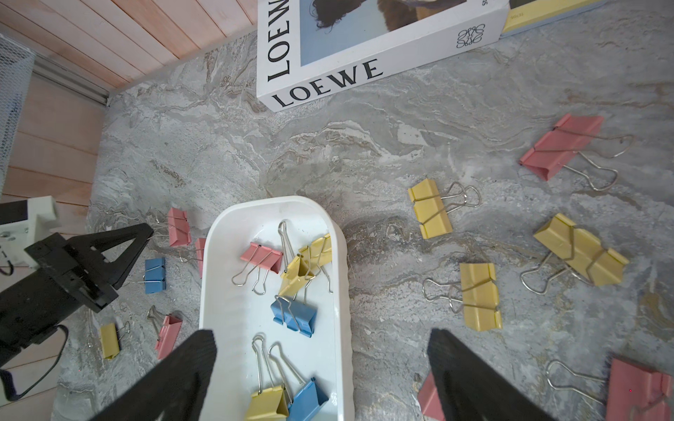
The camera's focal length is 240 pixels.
Turning the picture a quarter turn clockwise, is the pink clip near (179, 225) then below or above the blue clip near (298, 316)?
A) below B) above
B)

If the robot finishes with the pink clip near (179, 225) and moves on to the blue clip near (298, 316), is its sideways motion in the image to the left or right?
A) left B) right
B)

Scanning the photo from top to bottom, which of the pink clip near (179, 225) or the blue clip near (298, 316) would you reach last?
A) the pink clip B) the blue clip
B)

